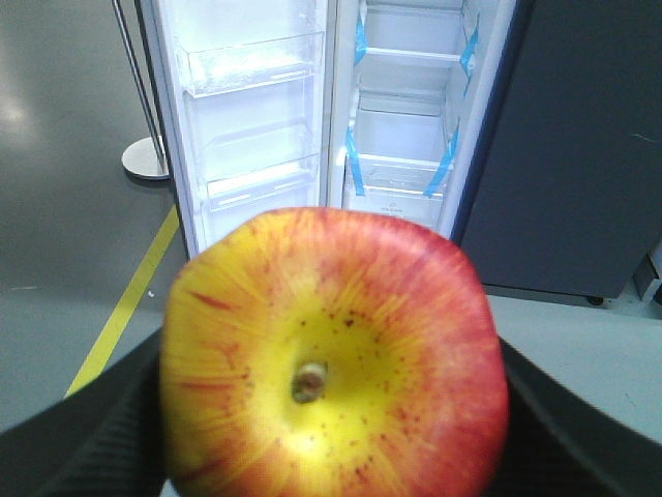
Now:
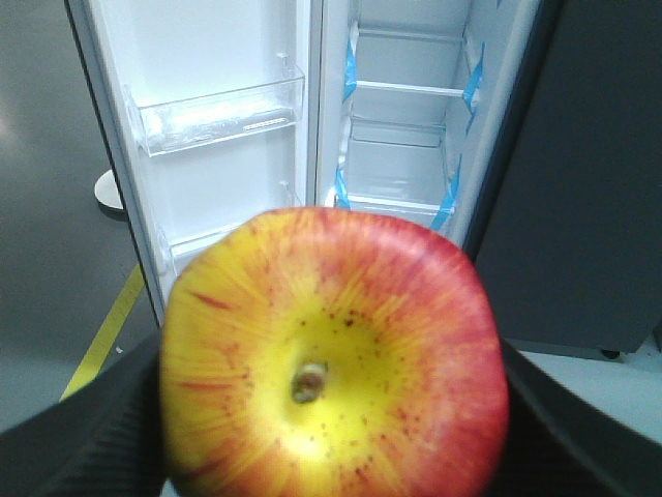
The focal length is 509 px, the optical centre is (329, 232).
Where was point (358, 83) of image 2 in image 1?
[367, 49]
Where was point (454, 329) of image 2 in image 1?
moved
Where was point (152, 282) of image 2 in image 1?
[188, 221]
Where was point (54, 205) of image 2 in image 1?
[84, 173]
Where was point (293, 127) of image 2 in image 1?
[312, 78]
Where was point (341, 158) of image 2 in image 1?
[351, 122]
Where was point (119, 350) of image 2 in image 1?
[151, 295]
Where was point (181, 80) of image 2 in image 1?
[220, 34]
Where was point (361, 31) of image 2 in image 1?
[369, 7]
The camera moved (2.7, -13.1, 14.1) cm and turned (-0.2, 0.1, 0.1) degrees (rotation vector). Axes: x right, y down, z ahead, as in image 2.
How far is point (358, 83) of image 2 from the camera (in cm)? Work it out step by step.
In image 1: (367, 49)
Lens distortion: small
Corrected for the turn = (367, 49) rotated by (0.2, -0.1, -0.1) degrees = (366, 47)
Shift in y = 47 - 83 = -36 px
Pixels from centre = 47 - 232 = -185 px
Depth = (focal length * move down - pixels from centre * move ahead) / shift = (509 * (-13.1) - (-185) * 14.1) / (-36) = (-6667.9 - (-2608.5)) / (-36) = -4059.4 / (-36) = 112.8 cm
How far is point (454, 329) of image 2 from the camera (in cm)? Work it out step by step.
In image 1: it moved, so can't triangulate
Depth by eye: about 9.3 cm
